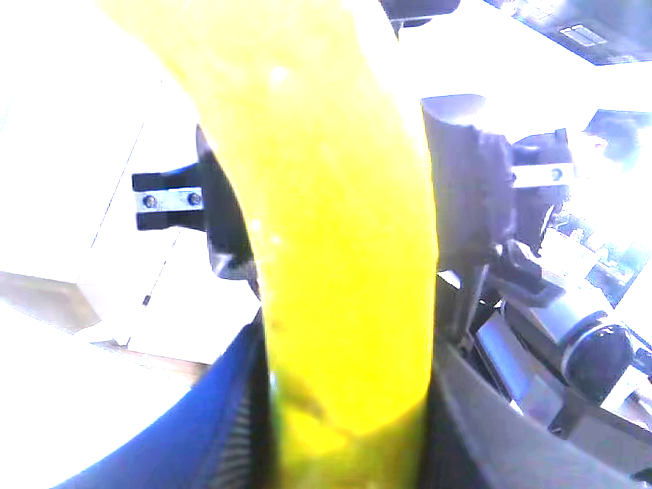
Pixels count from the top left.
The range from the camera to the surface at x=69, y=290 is 195.7 centimetres.
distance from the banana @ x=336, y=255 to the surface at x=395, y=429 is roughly 3.5 centimetres
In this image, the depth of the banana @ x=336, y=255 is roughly 8.0 centimetres.
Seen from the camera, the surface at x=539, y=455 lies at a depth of 6.8 centimetres.
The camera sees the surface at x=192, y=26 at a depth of 7.1 centimetres.
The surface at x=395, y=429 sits 9.0 centimetres from the camera.
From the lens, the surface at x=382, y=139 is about 7.7 centimetres away.
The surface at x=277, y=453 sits 9.2 centimetres from the camera.
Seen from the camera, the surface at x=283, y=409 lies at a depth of 9.0 centimetres.
